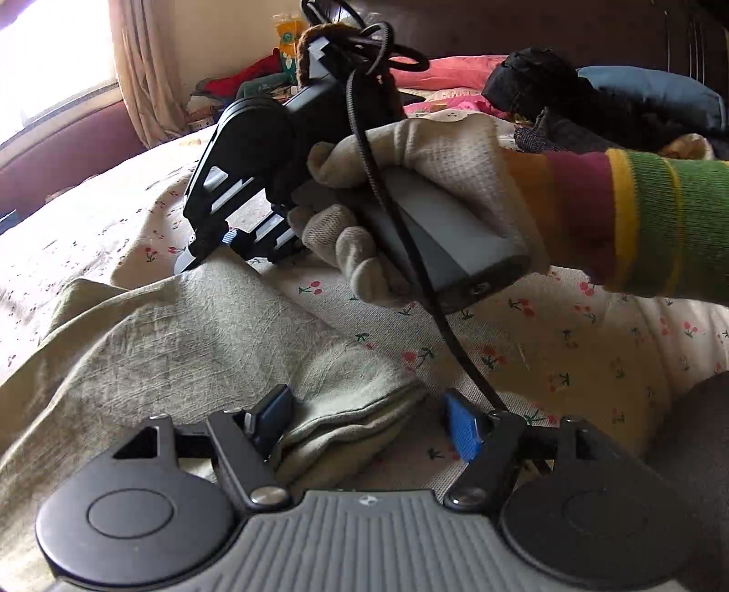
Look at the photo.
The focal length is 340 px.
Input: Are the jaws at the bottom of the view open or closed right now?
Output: Open, with a gap between them
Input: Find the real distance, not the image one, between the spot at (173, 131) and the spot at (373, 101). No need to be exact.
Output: 205 cm
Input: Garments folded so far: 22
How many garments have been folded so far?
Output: 22 garments
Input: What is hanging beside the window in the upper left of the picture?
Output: It's a beige curtain.
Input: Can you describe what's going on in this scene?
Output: Someone wearing a light-colored glove and a striped sleeve is holding a black gripper device that pinches a greyish-green cloth on a floral-patterned surface. Another black gripper is at the bottom of the view, close to the same cloth. Behind them are a bright window, a curtain and piles of colorful fabric.
